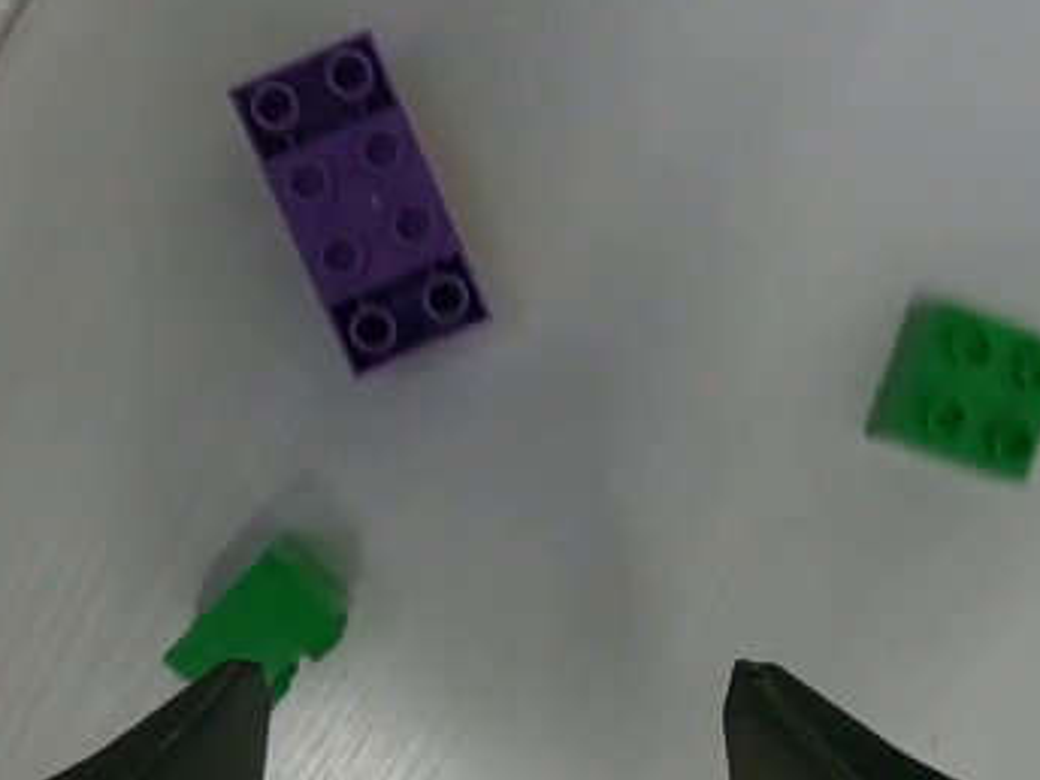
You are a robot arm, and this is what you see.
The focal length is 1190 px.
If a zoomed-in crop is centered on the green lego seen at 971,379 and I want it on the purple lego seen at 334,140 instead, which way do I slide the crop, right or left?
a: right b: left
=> b
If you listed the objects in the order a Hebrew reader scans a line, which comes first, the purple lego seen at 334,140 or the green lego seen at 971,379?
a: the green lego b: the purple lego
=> a
